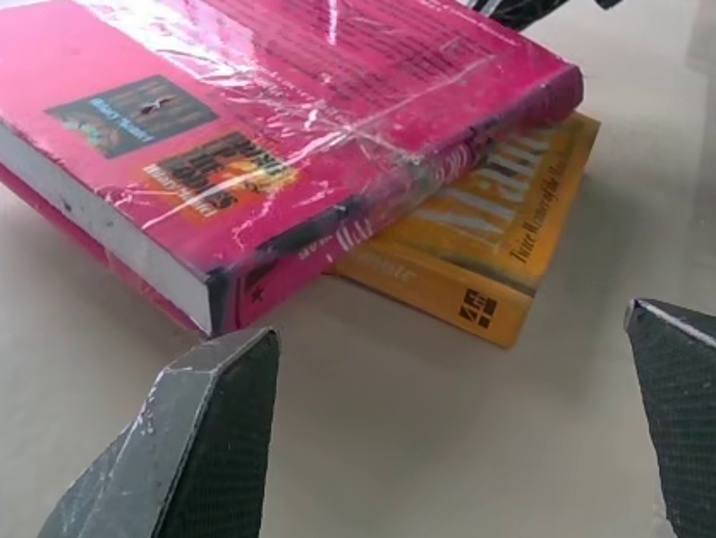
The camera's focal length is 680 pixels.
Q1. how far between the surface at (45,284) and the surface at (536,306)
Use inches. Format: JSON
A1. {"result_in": 7.2}

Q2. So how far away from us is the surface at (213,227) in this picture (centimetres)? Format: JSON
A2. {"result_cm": 19.8}

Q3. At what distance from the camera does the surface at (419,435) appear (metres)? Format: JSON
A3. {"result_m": 0.210}

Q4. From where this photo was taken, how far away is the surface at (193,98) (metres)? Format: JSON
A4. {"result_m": 0.248}

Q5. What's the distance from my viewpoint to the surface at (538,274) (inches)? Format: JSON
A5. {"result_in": 9.4}

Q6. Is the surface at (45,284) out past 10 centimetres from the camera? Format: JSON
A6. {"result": true}

